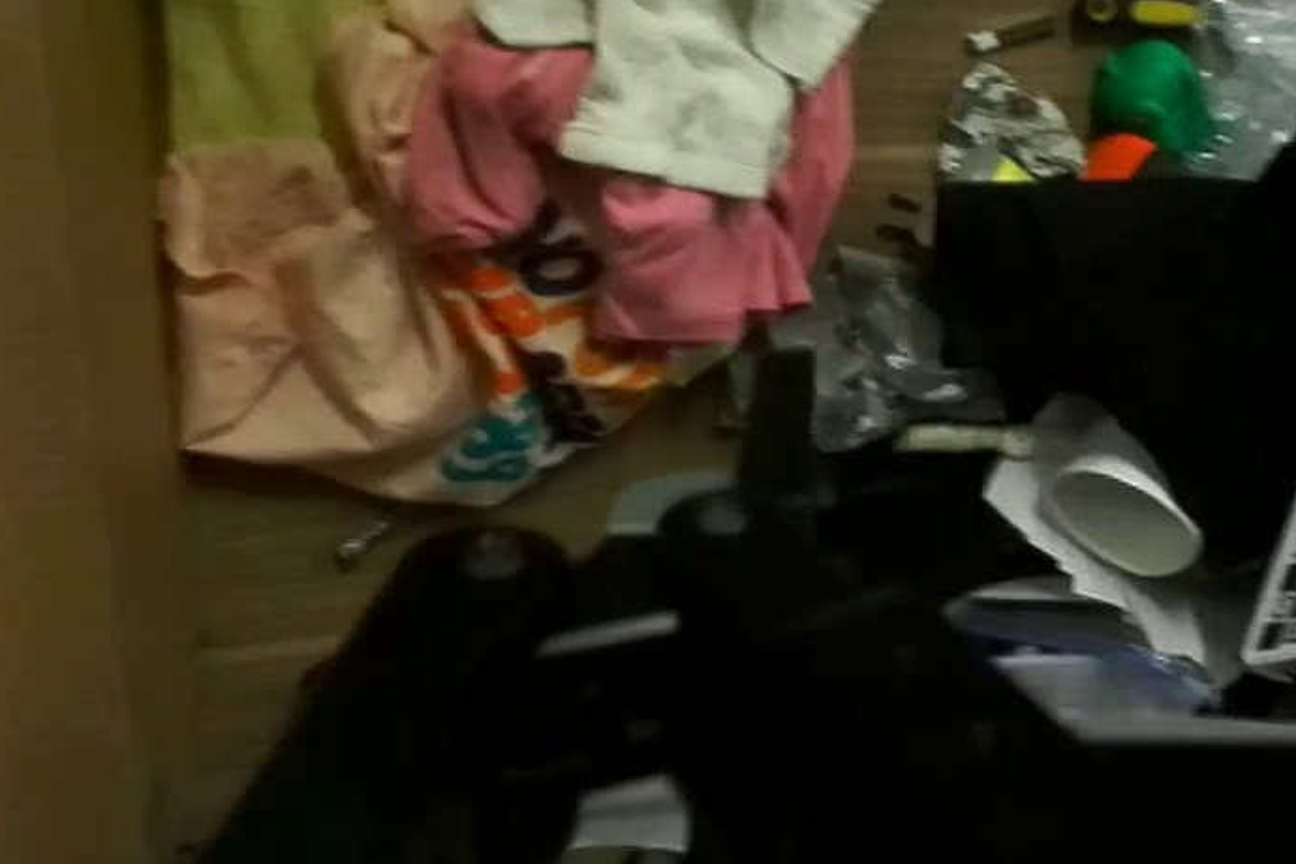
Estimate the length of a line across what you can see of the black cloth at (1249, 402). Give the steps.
Actual size ≈ 21.2 cm
Opposite edges: (1194, 179), (1280, 523)
Apparent size = √((1280 − 1194)² + (523 − 179)²) = 355 px
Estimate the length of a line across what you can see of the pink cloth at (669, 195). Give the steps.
Actual size ≈ 22.9 cm
Opposite edges: (407, 175), (834, 208)
Apparent size = √((834 − 407)² + (208 − 175)²) = 428 px
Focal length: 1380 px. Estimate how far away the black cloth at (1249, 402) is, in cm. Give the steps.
Depth = focal length × actual size / apparent size = 1380 × 21.2 / 355 = 82.4 cm
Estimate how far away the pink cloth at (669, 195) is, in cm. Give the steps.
Depth = focal length × actual size / apparent size = 1380 × 22.9 / 428 = 73.8 cm
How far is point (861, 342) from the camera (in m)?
0.789
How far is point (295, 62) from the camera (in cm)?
66.4
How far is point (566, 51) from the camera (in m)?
0.644
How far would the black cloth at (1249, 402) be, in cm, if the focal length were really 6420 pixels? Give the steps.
Depth = focal length × actual size / apparent size = 6420 × 21.2 / 355 = 383.4 cm
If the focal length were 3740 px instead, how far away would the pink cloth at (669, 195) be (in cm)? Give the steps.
Depth = focal length × actual size / apparent size = 3740 × 22.9 / 428 = 200.1 cm
